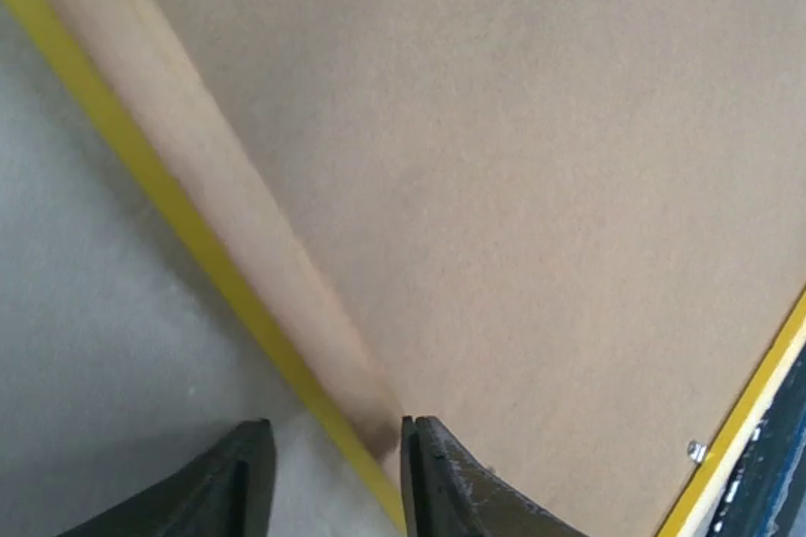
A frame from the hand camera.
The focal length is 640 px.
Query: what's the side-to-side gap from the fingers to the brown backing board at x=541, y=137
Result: Right: 57 mm.
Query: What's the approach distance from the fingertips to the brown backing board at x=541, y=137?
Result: 85 mm.
